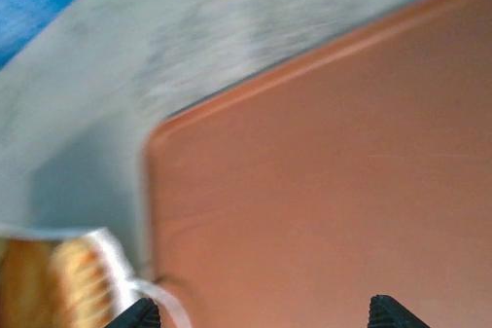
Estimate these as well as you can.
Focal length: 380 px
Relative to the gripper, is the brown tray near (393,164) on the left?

No

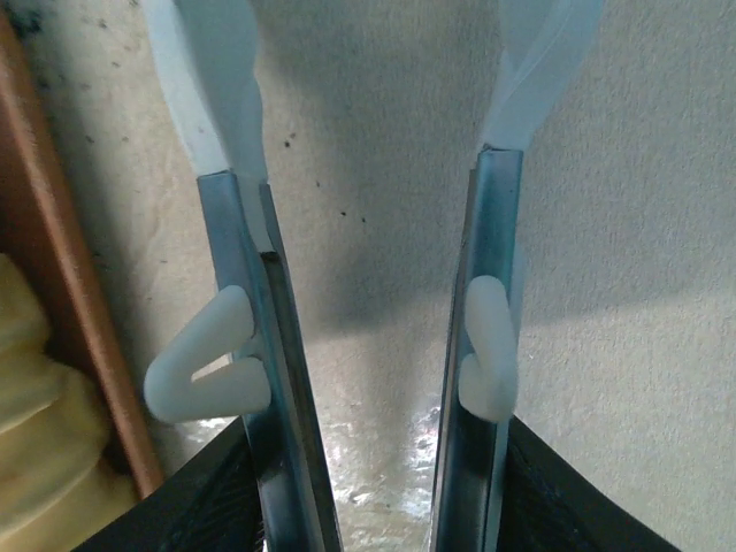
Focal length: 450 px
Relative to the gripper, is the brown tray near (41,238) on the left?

Yes

